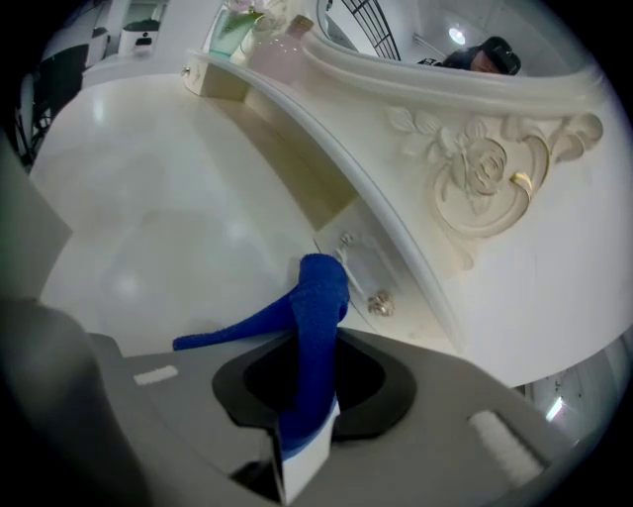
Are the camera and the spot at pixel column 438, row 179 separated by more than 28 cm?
No
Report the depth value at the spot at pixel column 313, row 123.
9.7 cm
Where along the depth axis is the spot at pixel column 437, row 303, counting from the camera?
9.2 cm
